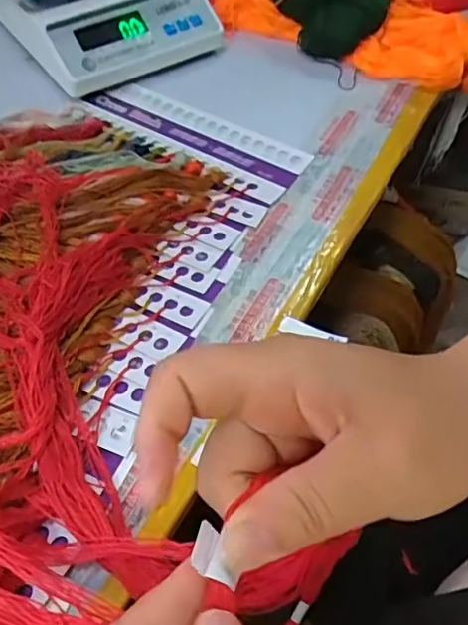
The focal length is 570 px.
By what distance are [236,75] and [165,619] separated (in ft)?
1.953

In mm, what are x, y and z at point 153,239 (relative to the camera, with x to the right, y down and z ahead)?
(-65, -58, 457)

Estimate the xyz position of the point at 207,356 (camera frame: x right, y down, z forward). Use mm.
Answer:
(-9, 14, 187)

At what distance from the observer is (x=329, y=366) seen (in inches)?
7.27

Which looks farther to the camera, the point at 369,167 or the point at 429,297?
the point at 429,297

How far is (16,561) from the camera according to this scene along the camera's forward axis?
0.287m

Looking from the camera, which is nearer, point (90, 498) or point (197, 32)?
point (90, 498)

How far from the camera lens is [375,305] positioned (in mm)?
828

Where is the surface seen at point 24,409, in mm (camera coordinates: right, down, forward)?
(-132, 61, 349)

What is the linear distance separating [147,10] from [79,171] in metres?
0.230

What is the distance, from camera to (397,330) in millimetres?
829

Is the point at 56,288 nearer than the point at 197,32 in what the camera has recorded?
Yes

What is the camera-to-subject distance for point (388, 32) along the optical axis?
62.8 centimetres

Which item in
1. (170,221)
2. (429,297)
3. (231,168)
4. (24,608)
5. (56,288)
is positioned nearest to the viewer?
(24,608)

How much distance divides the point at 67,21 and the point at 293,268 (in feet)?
1.163

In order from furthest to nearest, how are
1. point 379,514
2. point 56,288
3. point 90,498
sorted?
1. point 56,288
2. point 90,498
3. point 379,514

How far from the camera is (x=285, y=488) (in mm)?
169

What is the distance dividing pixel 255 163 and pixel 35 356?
0.287m

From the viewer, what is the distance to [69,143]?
514 millimetres

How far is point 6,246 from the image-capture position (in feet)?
1.367

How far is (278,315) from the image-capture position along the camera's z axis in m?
0.435

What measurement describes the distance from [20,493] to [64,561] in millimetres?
50

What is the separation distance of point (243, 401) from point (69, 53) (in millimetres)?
501
